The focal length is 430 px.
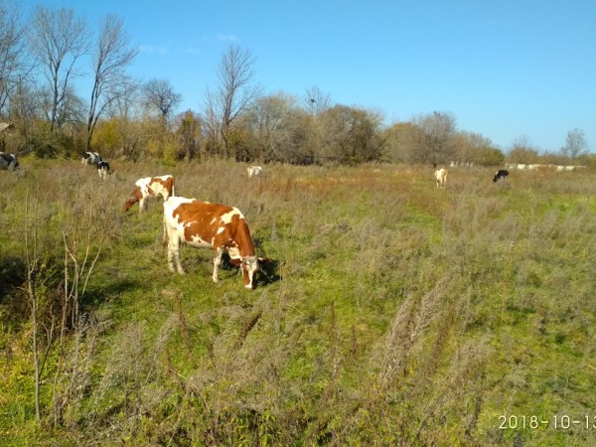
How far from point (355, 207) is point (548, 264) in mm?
6792

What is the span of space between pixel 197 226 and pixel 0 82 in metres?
27.5

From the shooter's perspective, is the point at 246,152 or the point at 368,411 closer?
the point at 368,411

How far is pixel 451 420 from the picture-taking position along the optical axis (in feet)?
12.7

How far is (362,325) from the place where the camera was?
21.2 feet

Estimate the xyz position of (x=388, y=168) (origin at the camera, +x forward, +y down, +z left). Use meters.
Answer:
(36.54, -4.68, -7.65)

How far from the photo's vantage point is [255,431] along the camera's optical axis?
3144 millimetres

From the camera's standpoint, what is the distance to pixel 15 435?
11.5 feet

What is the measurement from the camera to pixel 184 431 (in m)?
3.40

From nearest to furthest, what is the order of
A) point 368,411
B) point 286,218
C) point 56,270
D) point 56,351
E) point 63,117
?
1. point 368,411
2. point 56,351
3. point 56,270
4. point 286,218
5. point 63,117

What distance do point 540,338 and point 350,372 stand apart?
3123 mm

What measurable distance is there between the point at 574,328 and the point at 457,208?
7.51m

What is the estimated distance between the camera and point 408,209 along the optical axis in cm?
1538

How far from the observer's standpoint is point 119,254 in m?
8.44

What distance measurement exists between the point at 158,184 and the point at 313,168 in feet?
56.9

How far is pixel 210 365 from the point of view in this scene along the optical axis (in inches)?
156

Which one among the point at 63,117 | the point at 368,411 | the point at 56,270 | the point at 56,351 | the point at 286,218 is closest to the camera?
the point at 368,411

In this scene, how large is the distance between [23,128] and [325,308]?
30.4 metres

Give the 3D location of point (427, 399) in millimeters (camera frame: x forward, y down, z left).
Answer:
(3375, 1373, -1005)

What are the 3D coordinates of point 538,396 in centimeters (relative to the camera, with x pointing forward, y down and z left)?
(494, 195, -270)

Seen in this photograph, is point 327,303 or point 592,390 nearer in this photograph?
point 592,390

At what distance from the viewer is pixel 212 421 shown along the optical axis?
301 centimetres
